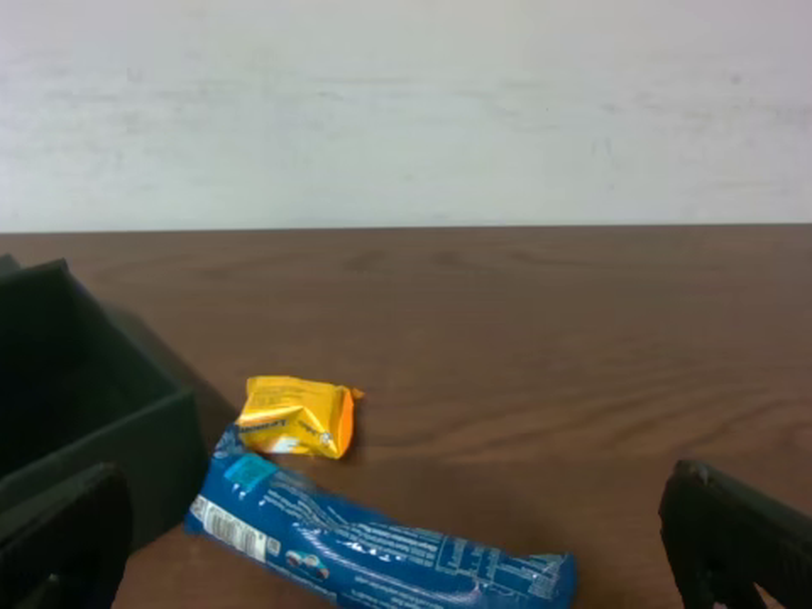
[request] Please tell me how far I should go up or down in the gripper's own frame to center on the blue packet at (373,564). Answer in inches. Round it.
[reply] 5 inches down
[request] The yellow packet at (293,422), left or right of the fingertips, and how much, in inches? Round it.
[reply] 2 inches to the left
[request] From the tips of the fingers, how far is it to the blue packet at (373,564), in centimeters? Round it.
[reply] 15 centimeters
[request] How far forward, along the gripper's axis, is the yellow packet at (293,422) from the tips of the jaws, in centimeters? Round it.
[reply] 18 centimeters
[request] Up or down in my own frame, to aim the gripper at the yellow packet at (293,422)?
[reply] down
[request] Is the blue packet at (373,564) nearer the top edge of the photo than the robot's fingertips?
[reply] no
